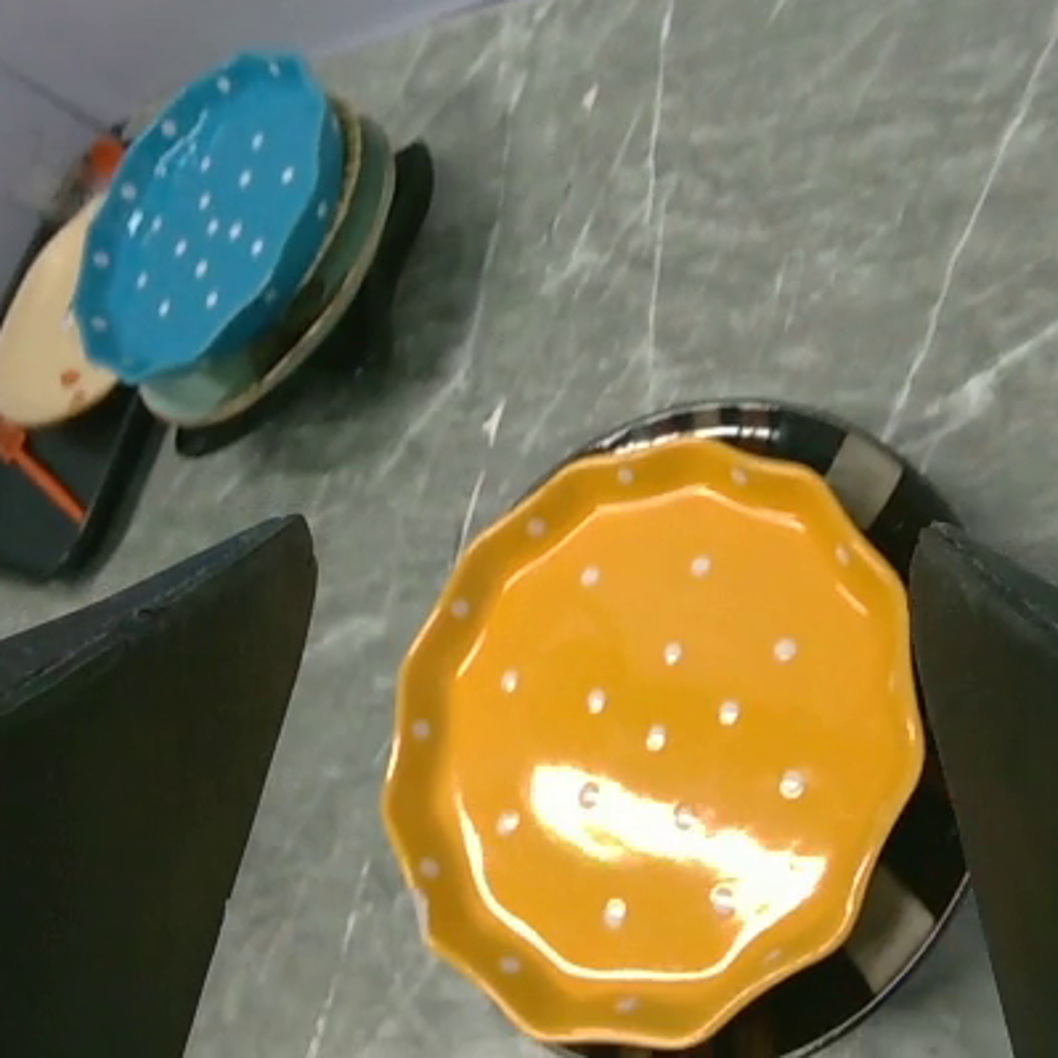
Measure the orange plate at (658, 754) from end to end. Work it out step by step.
True size ~ 18.9 cm
Edges: (425, 919), (884, 564)
Size in pixels = sqrt((884 - 425)**2 + (919 - 564)**2) = 580 px
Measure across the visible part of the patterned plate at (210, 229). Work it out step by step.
True size ~ 19.0 cm
Edges: (127, 381), (298, 61)
Size in pixels = sqrt((298 - 127)**2 + (381 - 61)**2) = 363 px
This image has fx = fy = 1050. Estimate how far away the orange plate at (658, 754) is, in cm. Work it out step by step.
Distance from the camera = focal length * true size / size in pixels = 1050 * 18.9 / 580 = 34.2 cm
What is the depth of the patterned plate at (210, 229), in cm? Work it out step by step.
Distance from the camera = focal length * true size / size in pixels = 1050 * 19.0 / 363 = 55.0 cm
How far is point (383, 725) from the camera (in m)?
0.472
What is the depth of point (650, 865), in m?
0.325
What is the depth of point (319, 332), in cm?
50.7
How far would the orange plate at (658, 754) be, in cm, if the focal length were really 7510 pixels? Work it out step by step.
Distance from the camera = focal length * true size / size in pixels = 7510 * 18.9 / 580 = 244.7 cm
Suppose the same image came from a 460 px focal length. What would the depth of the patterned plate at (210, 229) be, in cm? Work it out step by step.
Distance from the camera = focal length * true size / size in pixels = 460 * 19.0 / 363 = 24.1 cm
